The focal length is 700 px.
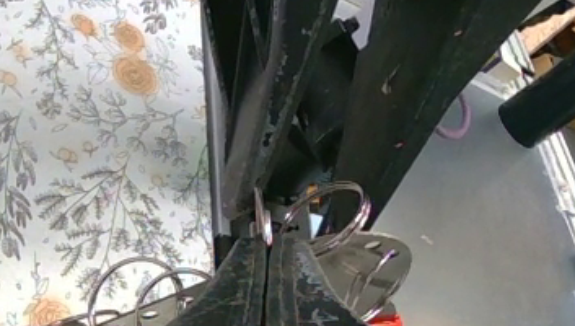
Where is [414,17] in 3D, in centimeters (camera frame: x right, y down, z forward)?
(3.1, -3.5, 16.8)

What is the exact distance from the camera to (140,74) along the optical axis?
0.561 metres

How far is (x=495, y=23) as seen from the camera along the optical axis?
15.1cm

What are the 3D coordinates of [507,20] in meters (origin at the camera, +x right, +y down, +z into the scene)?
(0.048, -0.031, 0.151)

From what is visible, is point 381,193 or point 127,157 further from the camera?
point 127,157

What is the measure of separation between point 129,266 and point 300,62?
34.2 cm

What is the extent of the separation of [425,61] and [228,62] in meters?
0.050

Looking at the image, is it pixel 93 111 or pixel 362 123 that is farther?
pixel 93 111

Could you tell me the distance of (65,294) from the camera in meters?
0.421

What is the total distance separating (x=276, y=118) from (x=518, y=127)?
79.8 centimetres

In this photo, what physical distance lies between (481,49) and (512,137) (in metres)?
0.786

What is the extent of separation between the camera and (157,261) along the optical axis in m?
0.469

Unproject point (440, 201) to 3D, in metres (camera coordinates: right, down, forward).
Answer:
(0.157, 0.039, 0.718)

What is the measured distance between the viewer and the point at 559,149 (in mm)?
971

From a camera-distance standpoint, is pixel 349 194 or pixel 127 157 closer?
pixel 349 194

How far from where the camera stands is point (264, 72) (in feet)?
0.499

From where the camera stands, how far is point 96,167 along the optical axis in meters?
0.486

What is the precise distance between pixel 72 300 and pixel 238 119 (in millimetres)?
295

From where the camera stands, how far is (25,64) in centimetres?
49.7

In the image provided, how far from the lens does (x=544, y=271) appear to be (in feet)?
2.520

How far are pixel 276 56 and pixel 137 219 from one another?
0.356 m
